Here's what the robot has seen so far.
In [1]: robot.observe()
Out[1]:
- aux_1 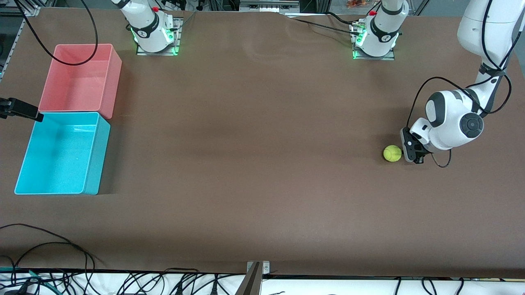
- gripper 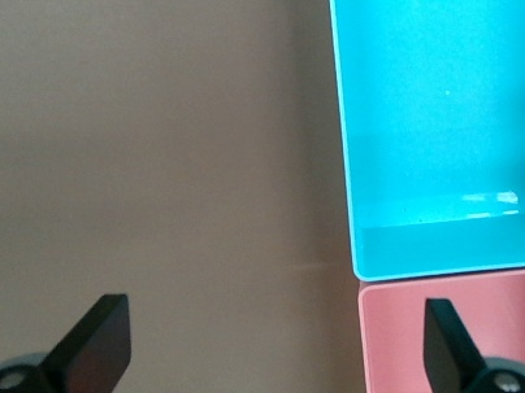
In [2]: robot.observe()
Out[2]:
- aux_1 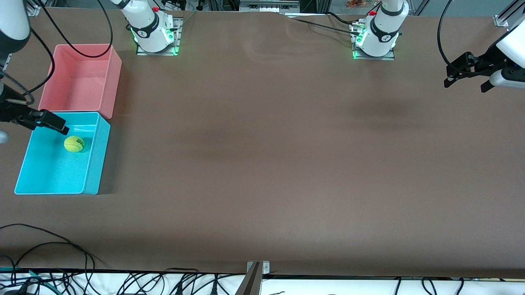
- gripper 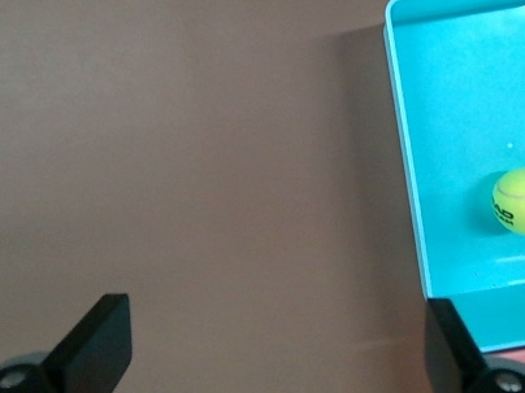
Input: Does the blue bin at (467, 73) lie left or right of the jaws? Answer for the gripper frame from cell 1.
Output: right
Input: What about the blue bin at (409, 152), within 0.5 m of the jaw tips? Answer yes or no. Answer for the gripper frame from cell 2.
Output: yes
